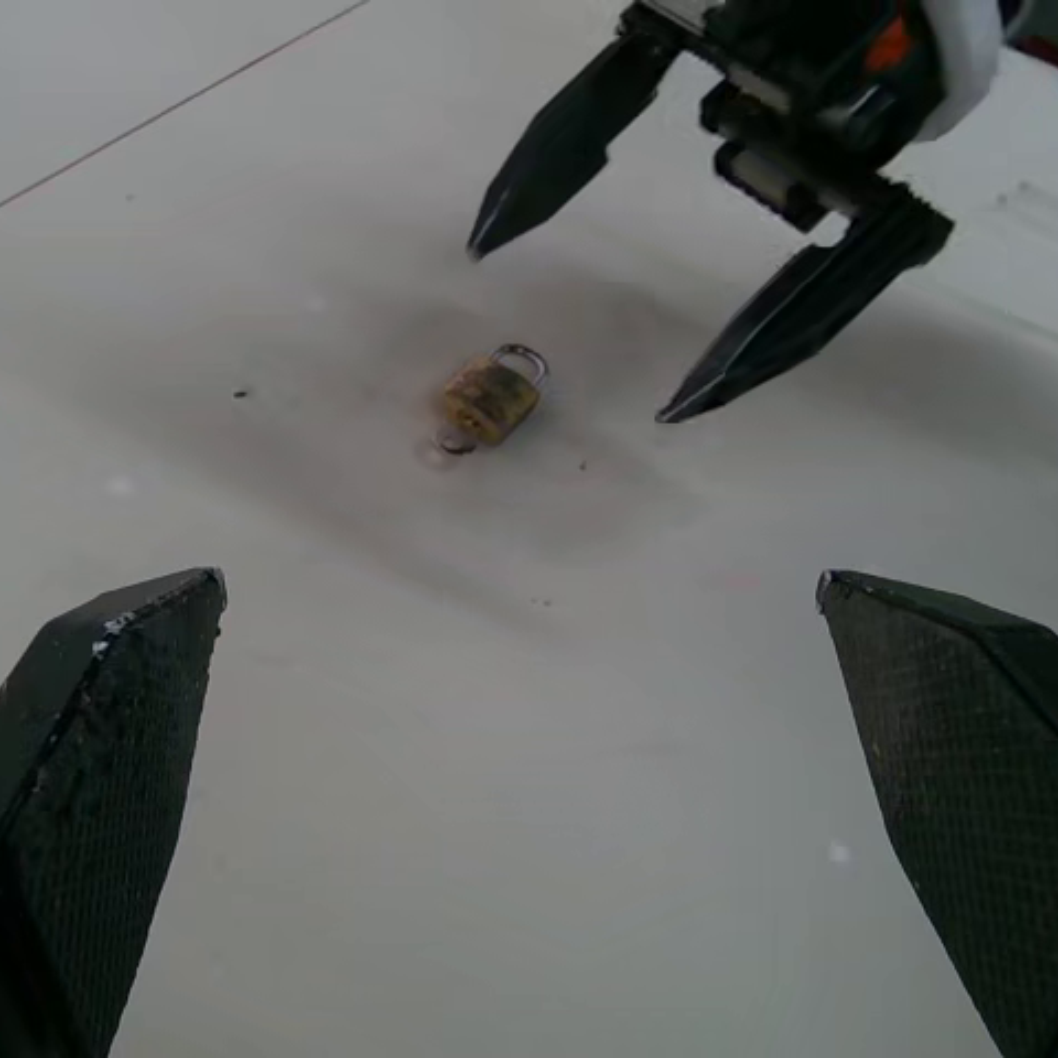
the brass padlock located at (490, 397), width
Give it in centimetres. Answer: The brass padlock located at (490, 397) is roughly 2.3 cm across.
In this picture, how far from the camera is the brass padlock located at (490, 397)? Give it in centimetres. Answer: From where the picture was taken, the brass padlock located at (490, 397) is about 24.5 cm away.
